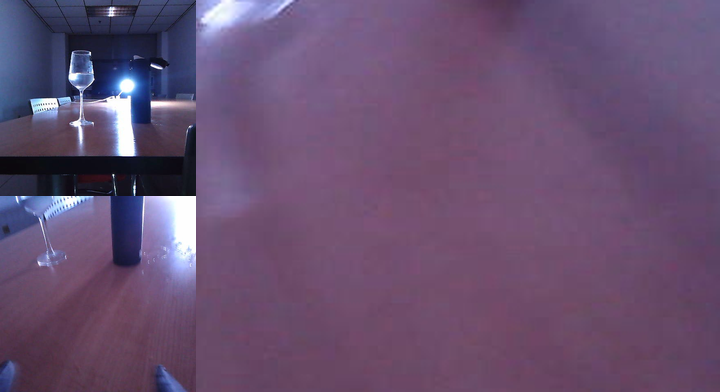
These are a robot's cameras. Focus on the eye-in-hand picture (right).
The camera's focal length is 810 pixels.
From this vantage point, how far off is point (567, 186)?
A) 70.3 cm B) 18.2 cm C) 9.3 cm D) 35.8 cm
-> D)
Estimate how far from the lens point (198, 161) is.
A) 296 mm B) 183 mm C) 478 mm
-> A)
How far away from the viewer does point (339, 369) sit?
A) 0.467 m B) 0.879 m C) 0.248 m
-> C)
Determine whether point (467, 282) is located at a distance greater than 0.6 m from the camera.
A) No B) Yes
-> A)
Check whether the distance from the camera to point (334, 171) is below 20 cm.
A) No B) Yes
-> A)
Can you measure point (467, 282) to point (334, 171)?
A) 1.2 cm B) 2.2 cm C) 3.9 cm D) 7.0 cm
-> D)
